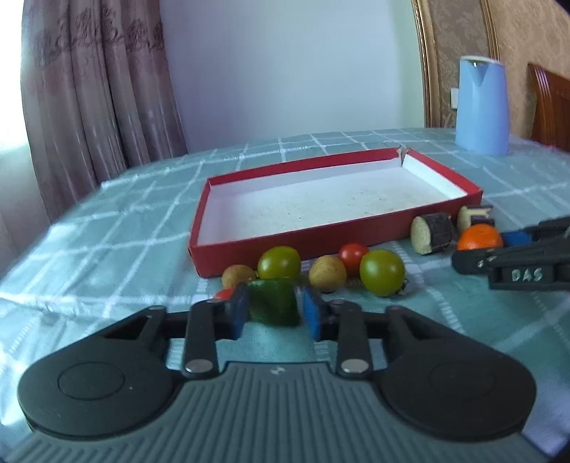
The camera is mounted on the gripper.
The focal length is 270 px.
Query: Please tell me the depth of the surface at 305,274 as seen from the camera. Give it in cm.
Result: 22.7
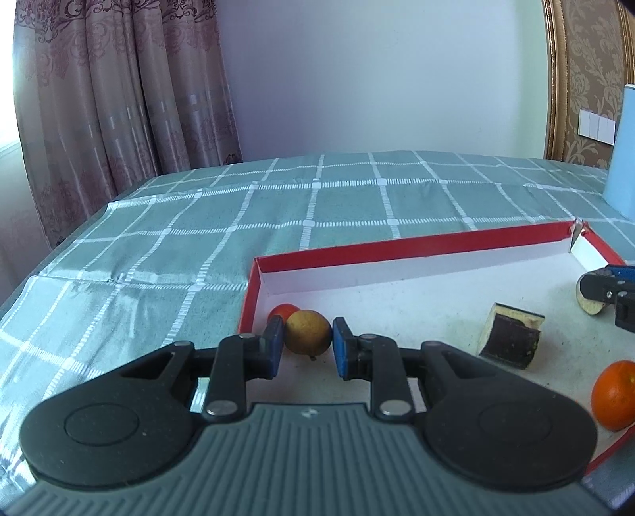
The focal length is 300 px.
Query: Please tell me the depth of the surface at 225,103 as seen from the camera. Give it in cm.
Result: 114.7
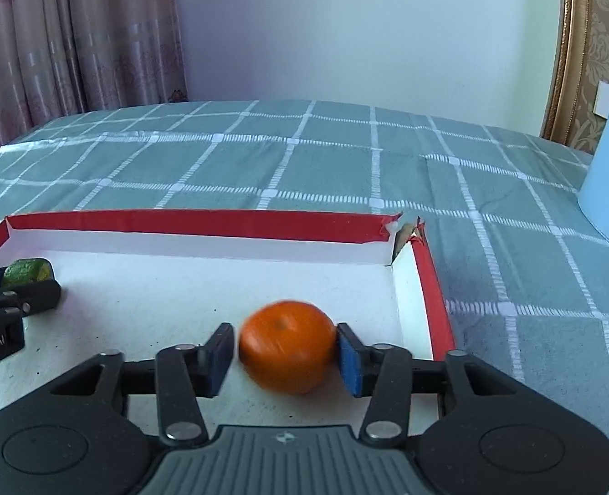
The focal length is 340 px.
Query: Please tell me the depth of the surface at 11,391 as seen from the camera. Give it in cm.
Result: 13.3
